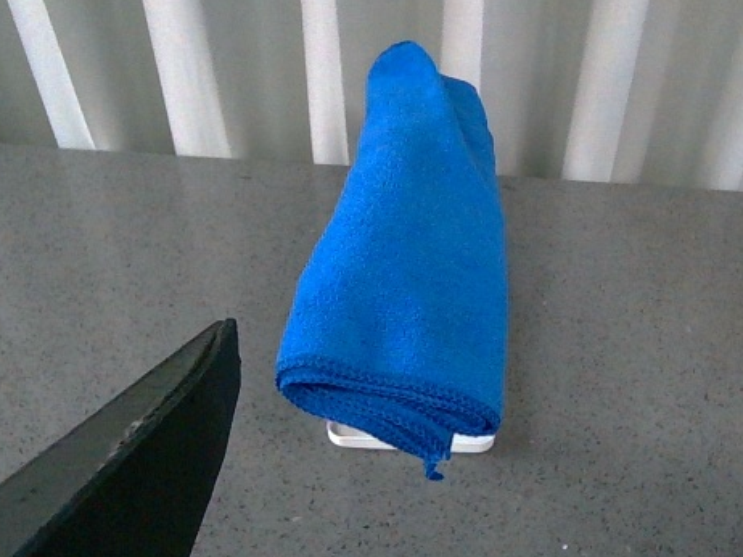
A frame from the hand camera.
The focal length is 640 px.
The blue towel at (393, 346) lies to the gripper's left.
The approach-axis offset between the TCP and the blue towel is 14.6 centimeters.
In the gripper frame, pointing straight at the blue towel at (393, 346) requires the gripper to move down.
